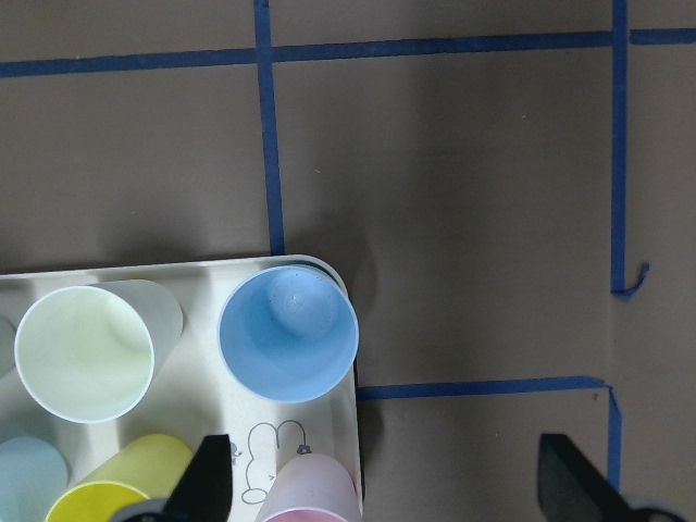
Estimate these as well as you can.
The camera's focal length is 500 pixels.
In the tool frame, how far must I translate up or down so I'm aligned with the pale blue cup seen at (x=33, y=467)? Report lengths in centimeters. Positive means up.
-9.4
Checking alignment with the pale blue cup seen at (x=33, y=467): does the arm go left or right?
left
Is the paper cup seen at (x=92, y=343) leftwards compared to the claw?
Yes.
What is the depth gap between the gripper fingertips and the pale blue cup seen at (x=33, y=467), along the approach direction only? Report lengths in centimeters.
15.5
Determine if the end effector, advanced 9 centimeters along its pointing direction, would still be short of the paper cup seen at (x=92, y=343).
Yes.
